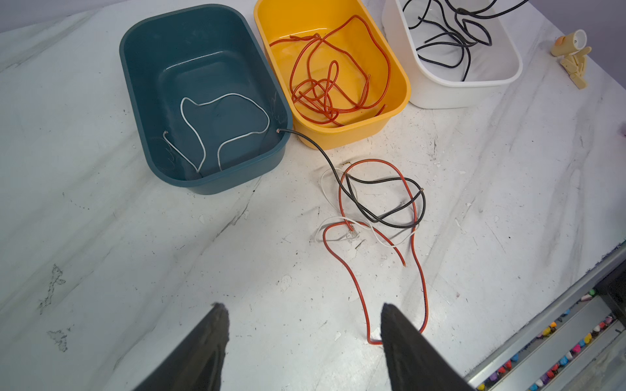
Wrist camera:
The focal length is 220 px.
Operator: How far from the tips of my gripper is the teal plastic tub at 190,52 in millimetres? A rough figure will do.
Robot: Approximately 399 mm.
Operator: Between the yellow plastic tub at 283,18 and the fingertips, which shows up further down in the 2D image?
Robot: The fingertips.
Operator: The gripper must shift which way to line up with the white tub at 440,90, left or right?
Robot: Right.
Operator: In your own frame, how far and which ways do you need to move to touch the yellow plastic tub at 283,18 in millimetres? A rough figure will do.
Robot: Left by 33 mm, up by 164 mm and forward by 379 mm.
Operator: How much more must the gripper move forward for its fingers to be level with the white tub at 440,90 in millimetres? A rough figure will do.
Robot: Approximately 274 mm.
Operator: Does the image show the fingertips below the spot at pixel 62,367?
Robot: No.
